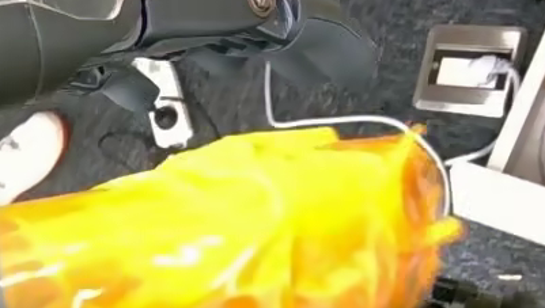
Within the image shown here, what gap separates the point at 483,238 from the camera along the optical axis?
0.685 meters

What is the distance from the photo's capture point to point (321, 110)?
0.811 meters

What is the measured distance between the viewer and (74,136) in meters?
0.941

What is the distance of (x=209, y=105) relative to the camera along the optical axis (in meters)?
0.884

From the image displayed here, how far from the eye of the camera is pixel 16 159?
90.5cm

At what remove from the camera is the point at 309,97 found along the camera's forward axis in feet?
2.712

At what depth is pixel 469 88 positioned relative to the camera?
0.745 metres
